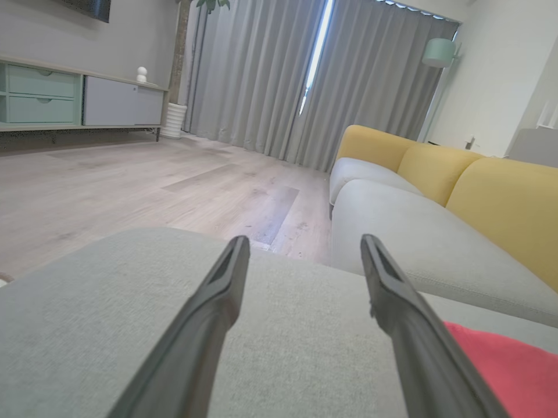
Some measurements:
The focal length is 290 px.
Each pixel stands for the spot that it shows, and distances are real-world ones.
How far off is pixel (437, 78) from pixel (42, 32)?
Around 3.663 m.
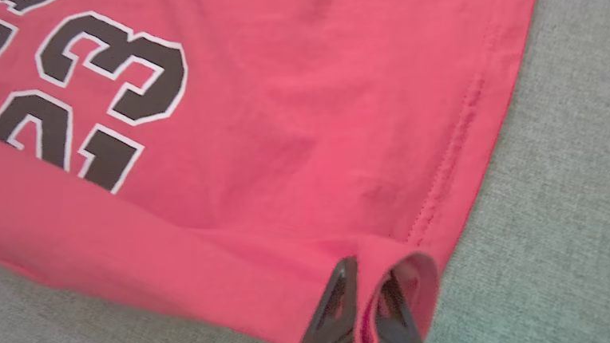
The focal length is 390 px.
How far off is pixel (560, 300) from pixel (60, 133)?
Around 0.216 m.
